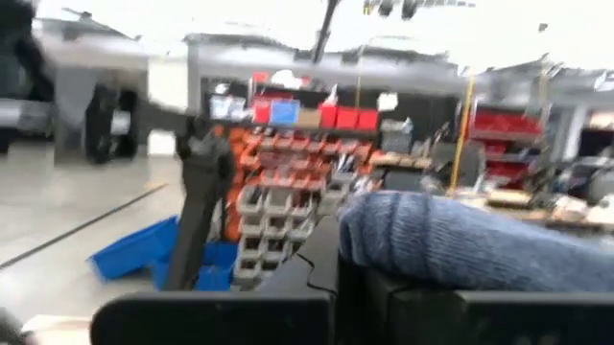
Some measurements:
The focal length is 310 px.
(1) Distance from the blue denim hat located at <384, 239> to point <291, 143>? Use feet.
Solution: Roughly 6.8 feet.
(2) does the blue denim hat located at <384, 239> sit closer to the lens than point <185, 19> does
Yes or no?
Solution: Yes.
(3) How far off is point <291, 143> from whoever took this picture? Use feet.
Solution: It's about 7.0 feet away.
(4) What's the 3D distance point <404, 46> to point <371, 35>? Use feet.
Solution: roughly 1.9 feet
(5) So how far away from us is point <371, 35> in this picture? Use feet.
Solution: It's roughly 15.3 feet from the lens.
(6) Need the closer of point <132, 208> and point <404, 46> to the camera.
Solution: That's point <132, 208>.
